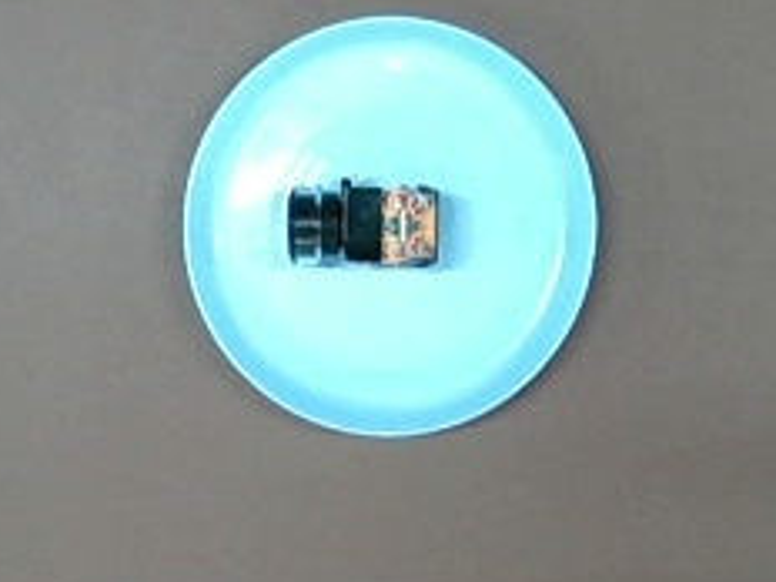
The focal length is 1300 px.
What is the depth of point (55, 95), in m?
0.60
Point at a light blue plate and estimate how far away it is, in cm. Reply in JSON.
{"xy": [379, 98], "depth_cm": 58.4}
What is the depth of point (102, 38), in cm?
59.3
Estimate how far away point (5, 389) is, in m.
0.62
